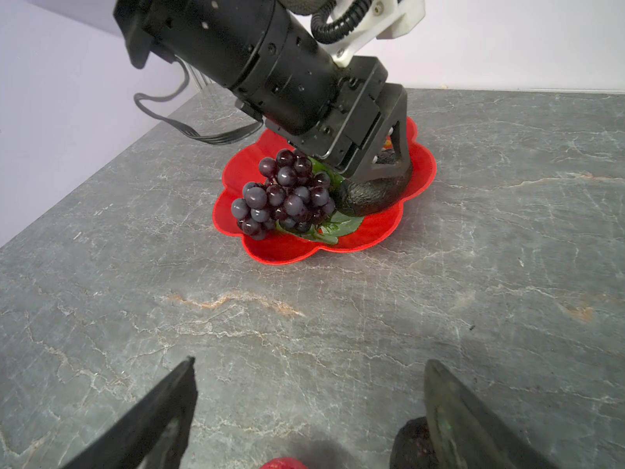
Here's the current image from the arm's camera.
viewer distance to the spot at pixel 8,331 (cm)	34
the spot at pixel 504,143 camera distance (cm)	32
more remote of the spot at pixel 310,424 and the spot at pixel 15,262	spot at pixel 15,262
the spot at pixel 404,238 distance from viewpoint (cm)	28
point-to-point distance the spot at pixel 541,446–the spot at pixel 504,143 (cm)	29
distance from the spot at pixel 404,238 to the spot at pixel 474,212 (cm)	8
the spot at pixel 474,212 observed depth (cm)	28
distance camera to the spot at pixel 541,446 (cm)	17
